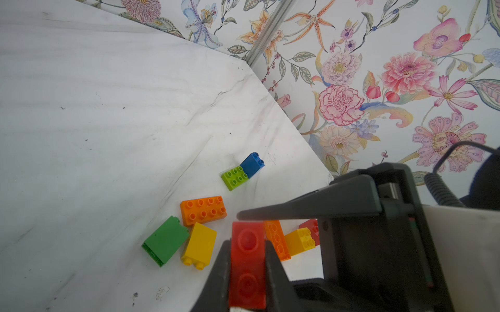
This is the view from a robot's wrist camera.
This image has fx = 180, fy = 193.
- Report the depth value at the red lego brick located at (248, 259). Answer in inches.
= 3.0
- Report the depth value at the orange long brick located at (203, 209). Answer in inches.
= 9.8
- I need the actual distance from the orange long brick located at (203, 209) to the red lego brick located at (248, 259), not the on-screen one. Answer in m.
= 0.186
